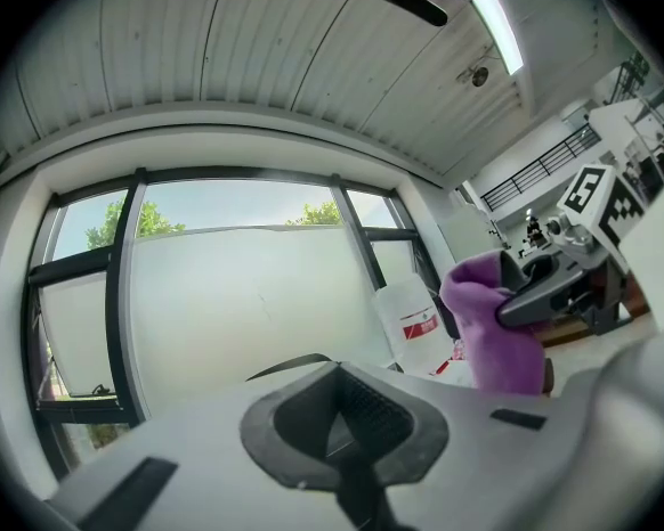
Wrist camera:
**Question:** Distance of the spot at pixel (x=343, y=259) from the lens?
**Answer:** Roughly 1.4 meters.

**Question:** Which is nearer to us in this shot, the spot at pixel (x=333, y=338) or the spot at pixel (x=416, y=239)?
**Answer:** The spot at pixel (x=333, y=338).

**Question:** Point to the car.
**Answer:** I don't see the car anywhere in the frame.

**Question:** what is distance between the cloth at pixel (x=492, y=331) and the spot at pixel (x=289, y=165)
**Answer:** Roughly 1.7 meters.

